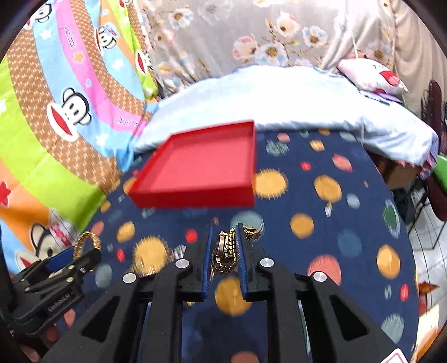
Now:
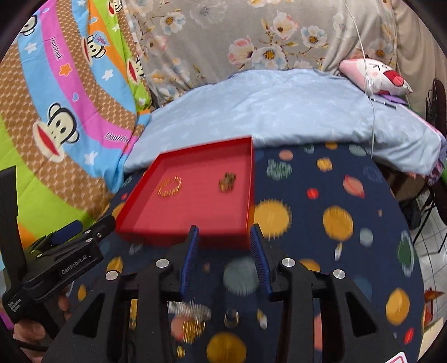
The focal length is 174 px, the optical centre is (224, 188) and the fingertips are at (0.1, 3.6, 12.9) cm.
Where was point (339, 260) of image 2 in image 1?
[330, 217]
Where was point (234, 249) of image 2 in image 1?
[240, 204]
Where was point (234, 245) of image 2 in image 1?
[240, 201]
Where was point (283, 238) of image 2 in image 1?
[281, 197]
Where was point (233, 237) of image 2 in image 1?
[239, 192]
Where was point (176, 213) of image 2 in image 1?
[186, 180]
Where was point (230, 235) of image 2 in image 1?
[236, 188]
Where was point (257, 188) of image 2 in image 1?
[259, 161]
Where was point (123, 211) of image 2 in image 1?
[135, 183]
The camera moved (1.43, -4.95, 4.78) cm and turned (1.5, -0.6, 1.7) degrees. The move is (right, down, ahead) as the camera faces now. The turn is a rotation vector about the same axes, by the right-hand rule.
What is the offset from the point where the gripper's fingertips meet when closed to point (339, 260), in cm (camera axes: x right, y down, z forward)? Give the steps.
In image 1: (330, 217)
Lens distortion: too large to triangulate
Depth ≈ 17.2 cm
Right of the camera ≈ 14.8 cm
Down from the camera ≈ 9.3 cm
From the fingertips = (right, down, depth) - fingertips = (14.8, 9.3, 17.2) - (0.1, 3.6, 12.9) = (14.7, 5.7, 4.3) cm
Between the fingers? no
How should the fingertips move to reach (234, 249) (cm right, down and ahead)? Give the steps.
In image 1: (240, 204)
Lens distortion: small
Without the rotation = (240, 204) rotated by (-1.5, 0.6, -1.7) degrees = (242, 208)
Shift in y = 208 - 249 = -41 px
Pixels from centre = 208 - 188 = 20 px
Depth = (focal length * move down - pixels from centre * move ahead) / shift = (174 * (-4.95) - 20 * 4.78) / (-41) = (-861.3 - 95.6) / (-41) = -956.9 / (-41) = 23.3 cm
Right of the camera ≈ 1.4 cm
Down from the camera ≈ 8.6 cm
From the fingertips = (right, down, depth) - fingertips = (1.4, 8.6, 23.3) - (0.1, 3.6, 12.9) = (1.3, 5.0, 10.4) cm
Between the fingers? no
